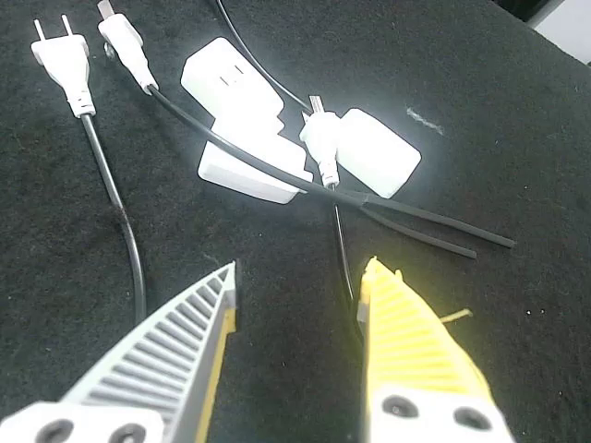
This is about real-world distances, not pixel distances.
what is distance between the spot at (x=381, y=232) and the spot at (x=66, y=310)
Roughly 15cm.
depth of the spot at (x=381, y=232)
Roughly 23cm.
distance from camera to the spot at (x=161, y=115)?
Roughly 21cm.
